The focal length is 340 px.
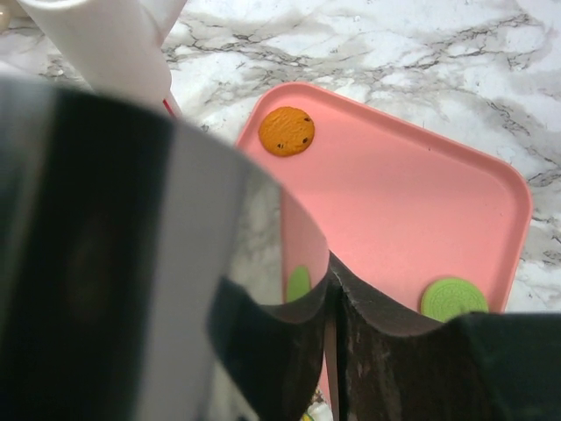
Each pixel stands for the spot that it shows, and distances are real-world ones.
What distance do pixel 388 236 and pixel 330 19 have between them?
20.0cm

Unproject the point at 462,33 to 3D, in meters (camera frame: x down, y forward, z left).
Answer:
(-0.159, 0.301, -0.159)

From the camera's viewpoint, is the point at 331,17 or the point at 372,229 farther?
the point at 331,17

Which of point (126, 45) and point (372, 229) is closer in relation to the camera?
point (126, 45)

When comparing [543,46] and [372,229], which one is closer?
[372,229]

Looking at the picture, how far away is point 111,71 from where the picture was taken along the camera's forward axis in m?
0.13

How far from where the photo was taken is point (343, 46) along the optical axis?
0.30m

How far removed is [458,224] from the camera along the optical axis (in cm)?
25.6

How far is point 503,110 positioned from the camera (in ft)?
0.93

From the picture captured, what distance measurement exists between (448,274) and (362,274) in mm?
62

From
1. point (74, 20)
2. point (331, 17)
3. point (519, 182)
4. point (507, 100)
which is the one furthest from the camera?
point (331, 17)

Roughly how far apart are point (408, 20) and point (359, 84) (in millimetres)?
81

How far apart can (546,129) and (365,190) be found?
16.2 cm

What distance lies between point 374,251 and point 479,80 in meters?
0.18

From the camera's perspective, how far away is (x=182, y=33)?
302mm

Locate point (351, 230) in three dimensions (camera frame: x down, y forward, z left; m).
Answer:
(0.013, 0.256, -0.051)

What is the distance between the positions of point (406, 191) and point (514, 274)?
0.304ft

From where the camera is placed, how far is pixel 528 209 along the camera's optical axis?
249 millimetres

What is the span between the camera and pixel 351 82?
289mm

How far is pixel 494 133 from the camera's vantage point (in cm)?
27.8

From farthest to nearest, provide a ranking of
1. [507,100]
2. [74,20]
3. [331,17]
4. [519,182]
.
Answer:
[331,17] > [507,100] > [519,182] > [74,20]

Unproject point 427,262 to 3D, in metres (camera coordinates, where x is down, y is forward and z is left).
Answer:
(0.036, 0.250, -0.105)

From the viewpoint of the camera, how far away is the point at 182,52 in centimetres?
29.8
